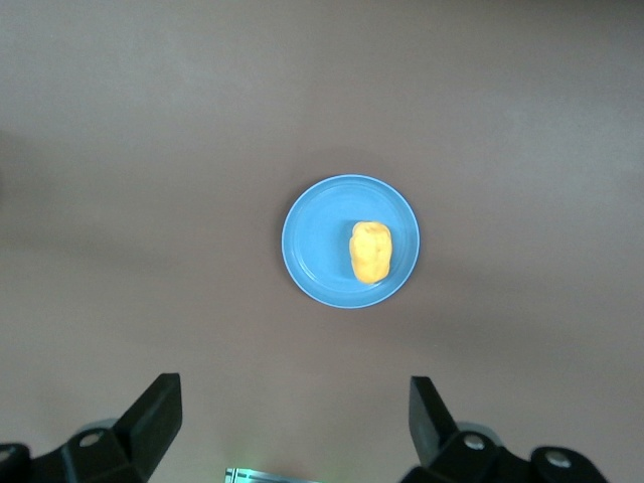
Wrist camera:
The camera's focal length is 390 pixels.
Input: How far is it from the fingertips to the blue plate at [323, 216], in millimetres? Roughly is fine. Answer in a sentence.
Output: Distance is 416 millimeters.
